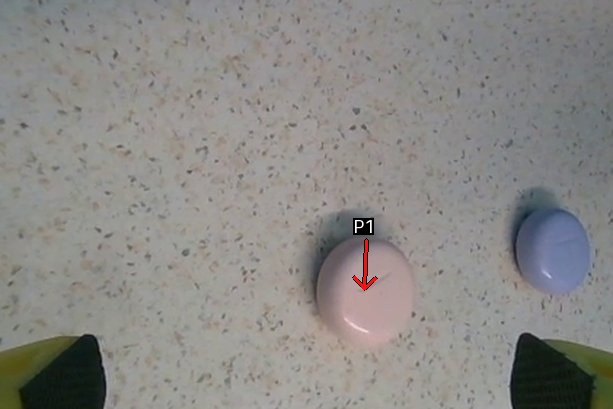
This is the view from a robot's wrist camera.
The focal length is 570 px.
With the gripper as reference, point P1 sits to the right.
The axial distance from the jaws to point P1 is 13 centimetres.
